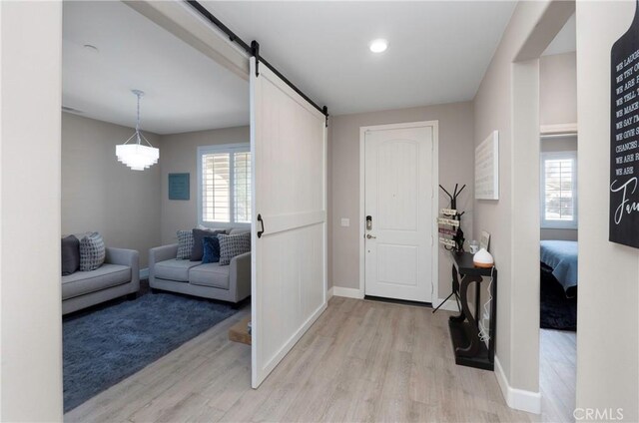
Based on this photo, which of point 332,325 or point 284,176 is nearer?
point 284,176

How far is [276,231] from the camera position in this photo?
7.45ft

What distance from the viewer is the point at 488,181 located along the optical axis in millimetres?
2227

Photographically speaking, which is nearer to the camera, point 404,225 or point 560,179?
point 404,225

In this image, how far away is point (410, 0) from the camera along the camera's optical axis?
1628mm

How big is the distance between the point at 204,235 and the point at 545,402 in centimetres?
405

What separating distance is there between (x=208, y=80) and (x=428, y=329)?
3.46 m

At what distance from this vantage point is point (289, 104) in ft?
8.21

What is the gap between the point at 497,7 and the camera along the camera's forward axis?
168 cm

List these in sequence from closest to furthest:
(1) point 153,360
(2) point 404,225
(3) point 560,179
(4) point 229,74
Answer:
1. (1) point 153,360
2. (4) point 229,74
3. (2) point 404,225
4. (3) point 560,179

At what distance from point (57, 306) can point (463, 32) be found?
2652mm

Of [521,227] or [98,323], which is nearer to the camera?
[521,227]

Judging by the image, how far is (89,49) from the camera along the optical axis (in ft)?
7.32

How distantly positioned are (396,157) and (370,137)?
44 centimetres

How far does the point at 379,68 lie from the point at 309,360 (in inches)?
102

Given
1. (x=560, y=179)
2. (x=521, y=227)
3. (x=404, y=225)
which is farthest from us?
(x=560, y=179)

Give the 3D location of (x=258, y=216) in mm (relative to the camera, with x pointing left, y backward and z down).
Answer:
(448, -2014, 40)

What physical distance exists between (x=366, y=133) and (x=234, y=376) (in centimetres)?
307

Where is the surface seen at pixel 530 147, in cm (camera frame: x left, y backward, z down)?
(-131, -171, -40)

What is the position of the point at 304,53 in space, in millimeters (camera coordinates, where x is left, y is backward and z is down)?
(123, -2191, -1255)

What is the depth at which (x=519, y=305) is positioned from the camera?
1750mm

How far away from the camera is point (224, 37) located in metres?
1.82

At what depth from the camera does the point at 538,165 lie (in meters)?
1.69
